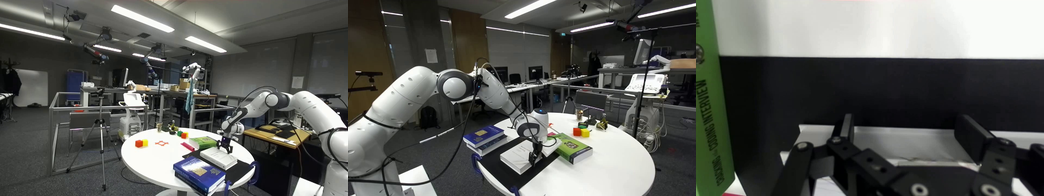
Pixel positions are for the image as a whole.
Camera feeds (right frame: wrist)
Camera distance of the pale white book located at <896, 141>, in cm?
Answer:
15.7 cm.
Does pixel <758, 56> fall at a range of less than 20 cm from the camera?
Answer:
Yes.
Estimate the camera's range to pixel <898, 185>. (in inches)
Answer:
2.8 in.
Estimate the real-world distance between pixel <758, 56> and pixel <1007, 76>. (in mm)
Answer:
195 mm.
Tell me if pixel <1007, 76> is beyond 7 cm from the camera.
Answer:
Yes.
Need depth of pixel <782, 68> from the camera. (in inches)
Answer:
6.0 in.
